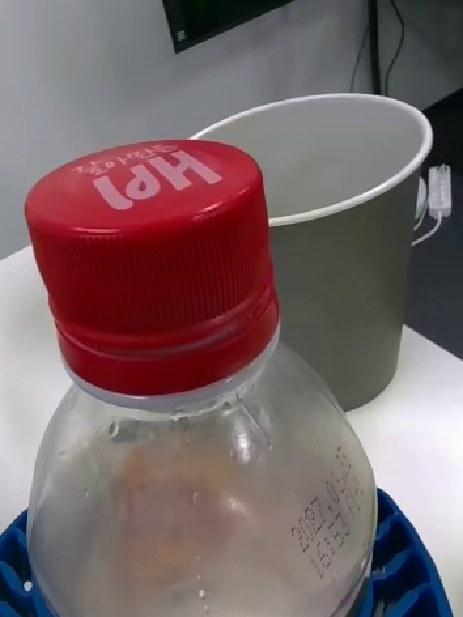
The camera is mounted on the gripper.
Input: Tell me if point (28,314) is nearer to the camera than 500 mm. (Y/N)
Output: N
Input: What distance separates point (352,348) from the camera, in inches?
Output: 16.6 in.
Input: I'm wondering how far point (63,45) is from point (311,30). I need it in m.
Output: About 0.960 m.
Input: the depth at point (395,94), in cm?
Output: Looks like 237.5 cm.
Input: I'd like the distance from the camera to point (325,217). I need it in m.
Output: I'd estimate 0.320 m.
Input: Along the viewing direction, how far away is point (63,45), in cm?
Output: 153.7 cm or so.
